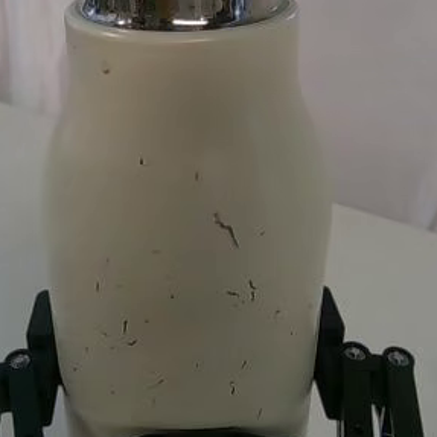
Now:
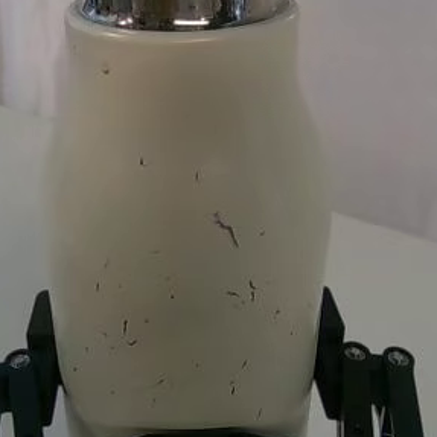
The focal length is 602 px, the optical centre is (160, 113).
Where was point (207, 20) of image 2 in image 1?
moved
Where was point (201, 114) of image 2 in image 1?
moved
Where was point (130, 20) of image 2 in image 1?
moved
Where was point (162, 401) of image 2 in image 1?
moved
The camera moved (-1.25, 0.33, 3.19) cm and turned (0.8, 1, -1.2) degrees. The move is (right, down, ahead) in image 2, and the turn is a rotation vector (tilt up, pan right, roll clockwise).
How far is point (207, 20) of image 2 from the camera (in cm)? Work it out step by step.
In image 1: it moved, so can't triangulate
Depth by eye: about 11.0 cm
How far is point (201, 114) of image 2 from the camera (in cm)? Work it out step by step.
In image 1: it moved, so can't triangulate
Depth by eye: about 11.3 cm
